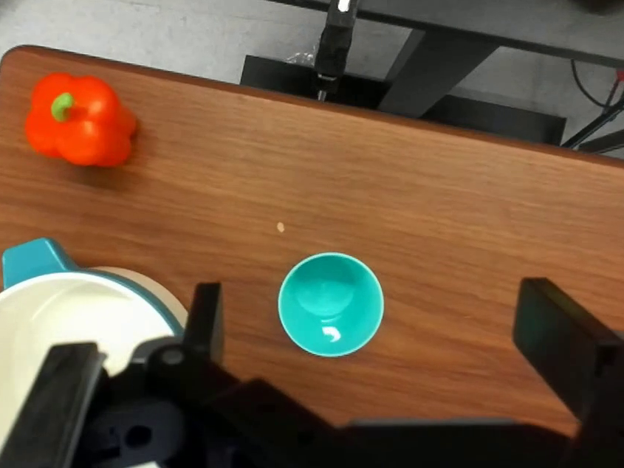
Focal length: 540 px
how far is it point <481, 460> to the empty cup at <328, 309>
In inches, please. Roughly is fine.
9

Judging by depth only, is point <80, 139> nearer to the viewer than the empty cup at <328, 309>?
yep

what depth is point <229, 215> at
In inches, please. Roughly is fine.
13

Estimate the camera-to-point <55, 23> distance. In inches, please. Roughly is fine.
41

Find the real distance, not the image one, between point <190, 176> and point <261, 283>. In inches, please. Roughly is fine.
3

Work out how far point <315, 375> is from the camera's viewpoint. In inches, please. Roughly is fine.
13

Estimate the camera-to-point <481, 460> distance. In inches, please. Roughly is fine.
4

